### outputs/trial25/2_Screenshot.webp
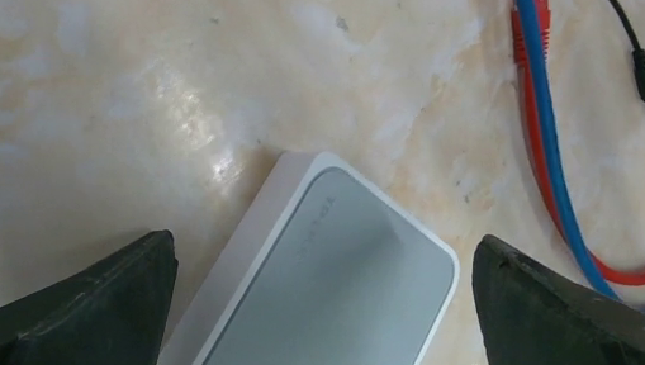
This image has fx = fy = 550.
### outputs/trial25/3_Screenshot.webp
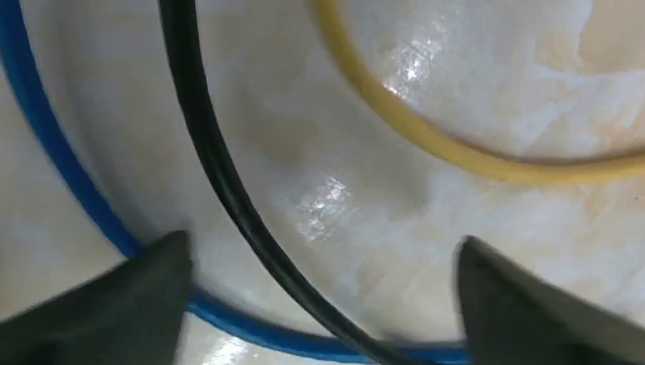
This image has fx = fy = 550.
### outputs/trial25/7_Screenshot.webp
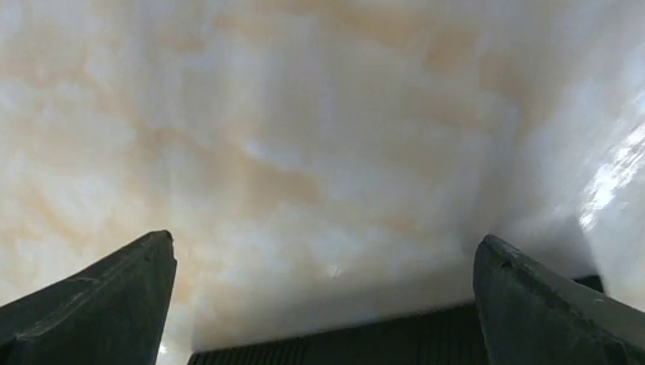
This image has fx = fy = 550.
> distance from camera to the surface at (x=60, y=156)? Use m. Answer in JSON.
{"value_m": 0.164}
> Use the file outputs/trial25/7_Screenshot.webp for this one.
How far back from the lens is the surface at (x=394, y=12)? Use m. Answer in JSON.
{"value_m": 0.121}
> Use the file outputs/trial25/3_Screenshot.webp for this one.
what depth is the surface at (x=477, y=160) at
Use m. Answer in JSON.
{"value_m": 0.156}
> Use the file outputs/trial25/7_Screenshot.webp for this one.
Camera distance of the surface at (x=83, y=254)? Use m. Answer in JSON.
{"value_m": 0.185}
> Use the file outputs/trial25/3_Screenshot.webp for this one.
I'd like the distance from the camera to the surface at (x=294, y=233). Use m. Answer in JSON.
{"value_m": 0.156}
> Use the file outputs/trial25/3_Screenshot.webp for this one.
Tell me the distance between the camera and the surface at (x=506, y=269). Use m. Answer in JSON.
{"value_m": 0.115}
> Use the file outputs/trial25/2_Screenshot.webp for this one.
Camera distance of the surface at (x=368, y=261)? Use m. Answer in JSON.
{"value_m": 0.163}
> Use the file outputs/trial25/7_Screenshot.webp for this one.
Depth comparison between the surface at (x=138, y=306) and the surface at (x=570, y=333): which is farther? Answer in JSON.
{"value": "surface at (x=138, y=306)"}
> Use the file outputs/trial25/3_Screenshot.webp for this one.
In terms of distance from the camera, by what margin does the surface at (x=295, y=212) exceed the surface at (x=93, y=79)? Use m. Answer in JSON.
{"value_m": 0.028}
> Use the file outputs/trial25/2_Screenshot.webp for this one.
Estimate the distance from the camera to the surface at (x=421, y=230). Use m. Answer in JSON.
{"value_m": 0.173}
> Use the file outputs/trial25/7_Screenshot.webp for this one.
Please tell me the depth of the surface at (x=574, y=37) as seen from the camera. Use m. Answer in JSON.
{"value_m": 0.116}
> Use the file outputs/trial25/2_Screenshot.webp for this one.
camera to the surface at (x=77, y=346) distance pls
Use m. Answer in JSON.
{"value_m": 0.093}
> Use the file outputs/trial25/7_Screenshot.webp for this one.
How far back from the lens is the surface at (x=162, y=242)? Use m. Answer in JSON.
{"value_m": 0.142}
